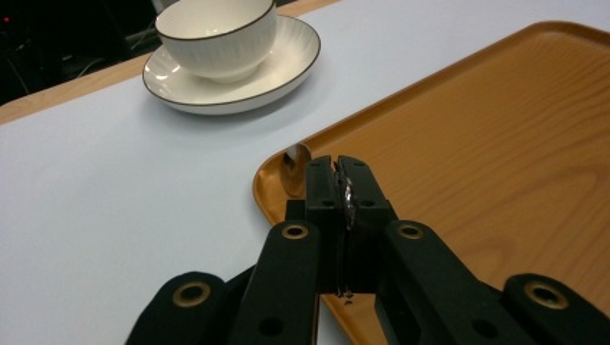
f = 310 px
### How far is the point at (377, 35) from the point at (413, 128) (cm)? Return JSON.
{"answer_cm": 17.7}

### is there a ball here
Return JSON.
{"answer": false}

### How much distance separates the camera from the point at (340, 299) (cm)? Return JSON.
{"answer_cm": 17.6}

